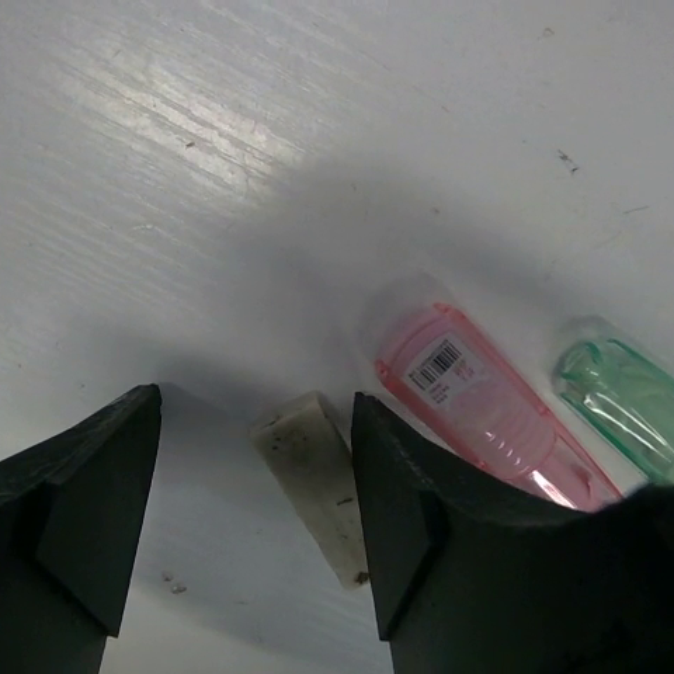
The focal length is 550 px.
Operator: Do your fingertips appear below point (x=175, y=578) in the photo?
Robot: No.
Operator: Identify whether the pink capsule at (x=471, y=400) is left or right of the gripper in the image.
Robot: Relative to the gripper, the pink capsule at (x=471, y=400) is on the right.
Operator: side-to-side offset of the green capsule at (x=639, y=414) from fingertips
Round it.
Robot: The off-center distance of the green capsule at (x=639, y=414) from the gripper centerline is 10cm right.
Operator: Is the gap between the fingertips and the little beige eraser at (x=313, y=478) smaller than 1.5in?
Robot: yes
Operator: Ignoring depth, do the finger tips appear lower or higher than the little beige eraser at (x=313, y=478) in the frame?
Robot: The finger tips are higher in the frame.
